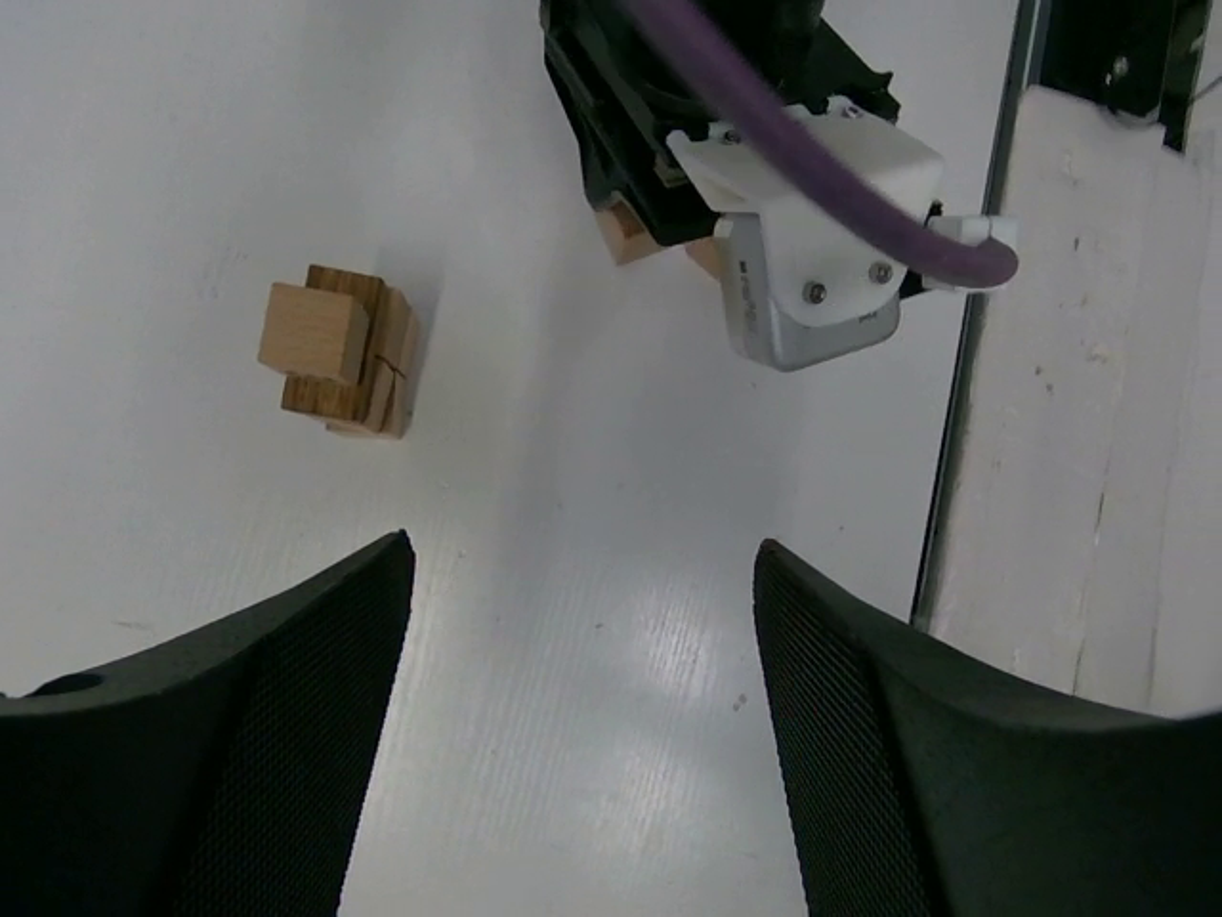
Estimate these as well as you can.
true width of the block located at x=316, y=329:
0.04 meters
